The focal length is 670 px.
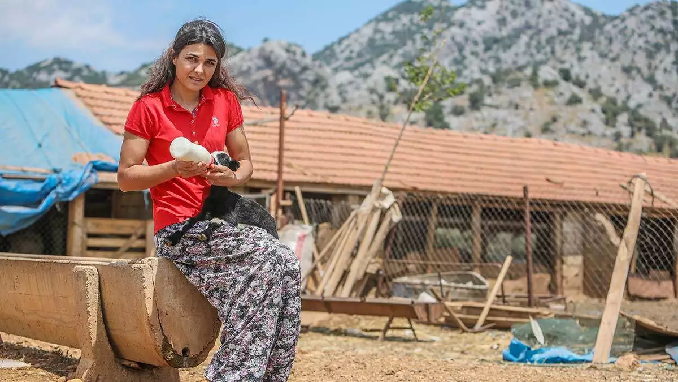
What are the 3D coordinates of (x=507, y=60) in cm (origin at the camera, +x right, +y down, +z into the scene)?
(1640, -1264, 6562)

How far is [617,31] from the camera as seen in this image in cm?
5869

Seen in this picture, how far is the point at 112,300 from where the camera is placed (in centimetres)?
343

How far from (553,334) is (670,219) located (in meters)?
6.03

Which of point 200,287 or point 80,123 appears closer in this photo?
point 200,287

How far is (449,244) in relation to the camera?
47.5ft

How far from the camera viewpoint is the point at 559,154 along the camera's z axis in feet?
58.2

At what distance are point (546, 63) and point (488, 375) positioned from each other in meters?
60.5

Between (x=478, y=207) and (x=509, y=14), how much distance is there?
69627 millimetres

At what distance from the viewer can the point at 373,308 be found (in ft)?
26.5

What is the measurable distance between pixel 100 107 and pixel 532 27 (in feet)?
220

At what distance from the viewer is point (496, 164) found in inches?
643

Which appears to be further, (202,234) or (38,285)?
(38,285)

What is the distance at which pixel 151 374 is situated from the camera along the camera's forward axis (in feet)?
12.0

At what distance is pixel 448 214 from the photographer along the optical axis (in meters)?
13.7

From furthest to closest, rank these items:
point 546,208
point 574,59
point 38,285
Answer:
1. point 574,59
2. point 546,208
3. point 38,285

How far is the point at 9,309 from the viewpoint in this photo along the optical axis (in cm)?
440

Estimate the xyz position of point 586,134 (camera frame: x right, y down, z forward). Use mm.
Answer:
(14872, -3358, 40500)

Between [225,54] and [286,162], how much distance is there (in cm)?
993

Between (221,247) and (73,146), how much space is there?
30.9 feet

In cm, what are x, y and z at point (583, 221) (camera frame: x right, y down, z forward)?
(525, 65, 1448)

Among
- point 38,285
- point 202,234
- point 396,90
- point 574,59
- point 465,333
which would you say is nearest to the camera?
point 202,234

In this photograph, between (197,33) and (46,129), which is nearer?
(197,33)
